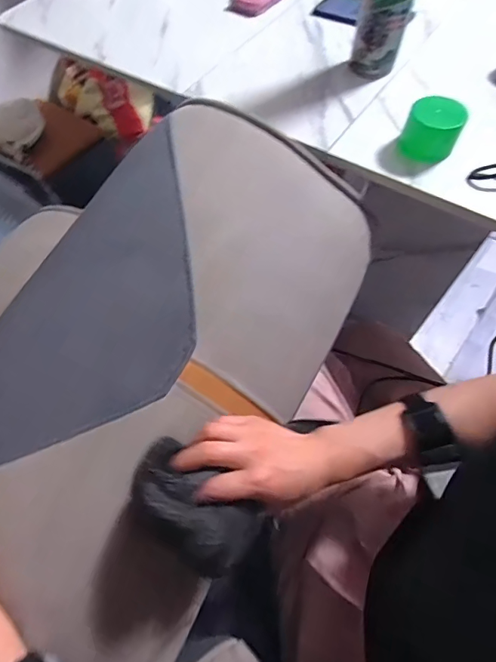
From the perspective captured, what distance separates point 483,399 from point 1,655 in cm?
46.7

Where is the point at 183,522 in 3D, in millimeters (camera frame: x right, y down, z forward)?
(-53, 144, 339)

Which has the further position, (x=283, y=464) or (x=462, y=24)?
(x=462, y=24)

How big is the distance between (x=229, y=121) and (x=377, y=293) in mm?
665

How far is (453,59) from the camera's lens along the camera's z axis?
973 mm

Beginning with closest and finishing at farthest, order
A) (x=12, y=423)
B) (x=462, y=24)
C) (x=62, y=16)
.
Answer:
(x=12, y=423) < (x=62, y=16) < (x=462, y=24)

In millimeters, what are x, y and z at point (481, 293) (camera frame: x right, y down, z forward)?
(624, -113, 1264)

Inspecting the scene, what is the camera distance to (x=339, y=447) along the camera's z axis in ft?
1.418

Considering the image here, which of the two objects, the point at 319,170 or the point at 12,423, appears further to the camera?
the point at 319,170

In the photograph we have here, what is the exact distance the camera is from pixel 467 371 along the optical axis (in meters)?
1.183

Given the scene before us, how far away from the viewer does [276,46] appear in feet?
2.219

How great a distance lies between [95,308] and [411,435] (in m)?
0.351

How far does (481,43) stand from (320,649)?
3.682 feet

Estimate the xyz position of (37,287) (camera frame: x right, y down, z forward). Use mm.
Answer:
(-238, -49, 451)

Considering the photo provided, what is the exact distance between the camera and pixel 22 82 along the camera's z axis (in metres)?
1.090

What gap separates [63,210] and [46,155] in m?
0.601

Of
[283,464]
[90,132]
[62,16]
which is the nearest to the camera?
[283,464]

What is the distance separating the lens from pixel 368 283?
1.039m

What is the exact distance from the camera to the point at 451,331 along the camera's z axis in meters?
1.269

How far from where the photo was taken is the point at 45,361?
0.467 metres

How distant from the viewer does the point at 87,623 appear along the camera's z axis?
0.375 m

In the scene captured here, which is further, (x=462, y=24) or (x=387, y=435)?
(x=462, y=24)

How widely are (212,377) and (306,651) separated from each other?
0.913ft
